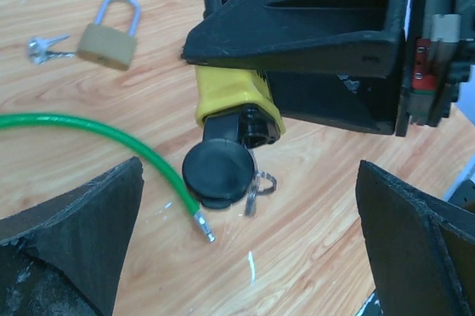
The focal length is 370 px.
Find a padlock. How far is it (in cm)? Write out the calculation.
Pixel: (106, 45)
Endpoints: (92, 23), (135, 37)
Size in pixels = sqrt((135 - 92)**2 + (37 - 23)**2) = 45 px
True size ~ 5.0 cm
Distance = focal length * true size / size in pixels = 370 * 5.0 / 45 = 41.1 cm
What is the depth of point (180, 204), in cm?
37.8
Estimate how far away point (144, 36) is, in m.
0.47
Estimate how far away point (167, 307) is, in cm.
32.5
